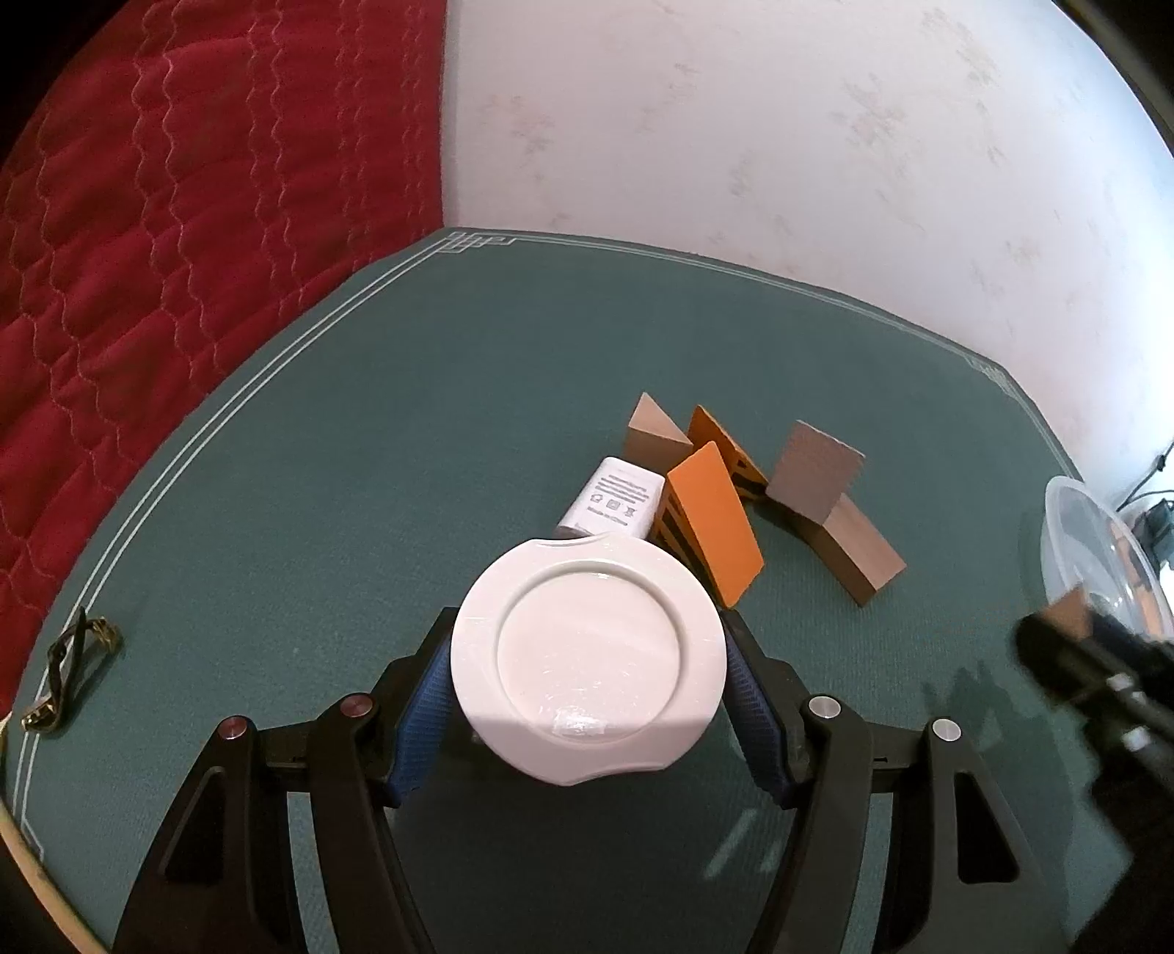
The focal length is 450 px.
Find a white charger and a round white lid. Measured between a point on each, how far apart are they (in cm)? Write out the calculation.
White charger: at (613, 503), depth ≈ 16.3 cm
Round white lid: at (588, 650), depth ≈ 10.1 cm
Gap in the image plane ≈ 3.5 cm
Depth gap = 16.3 - 10.1 = 6.2 cm
Total distance = √(gap in the image plane² + depth gap²) = √(3.5² + 6.2²) = 7.1 cm
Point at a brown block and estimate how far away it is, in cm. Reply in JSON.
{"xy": [855, 547], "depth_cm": 16.6}
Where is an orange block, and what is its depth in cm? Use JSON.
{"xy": [716, 525], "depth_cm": 15.9}
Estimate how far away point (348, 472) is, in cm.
19.3
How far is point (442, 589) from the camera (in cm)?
15.7
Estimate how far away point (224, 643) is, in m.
0.13
